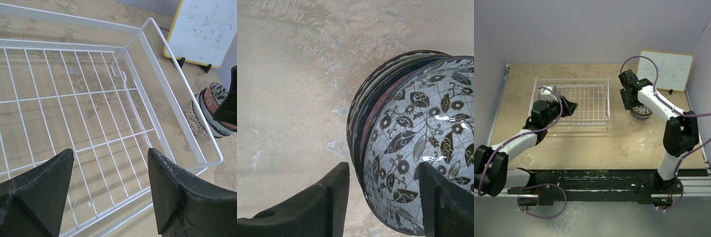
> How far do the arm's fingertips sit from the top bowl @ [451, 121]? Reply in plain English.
Distance is 7.7 cm.
